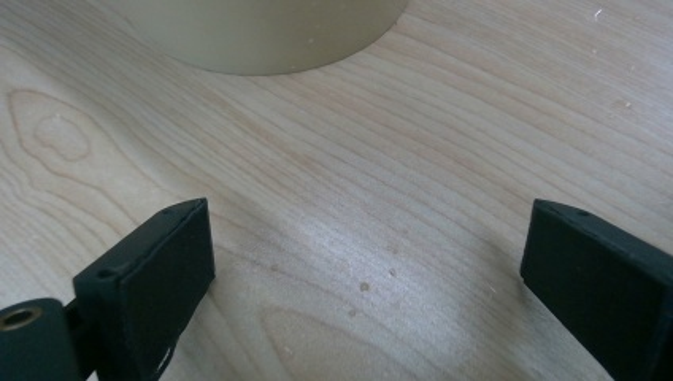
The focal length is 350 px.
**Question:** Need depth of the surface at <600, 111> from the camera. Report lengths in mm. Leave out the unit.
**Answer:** 128

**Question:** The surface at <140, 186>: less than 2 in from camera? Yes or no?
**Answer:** No

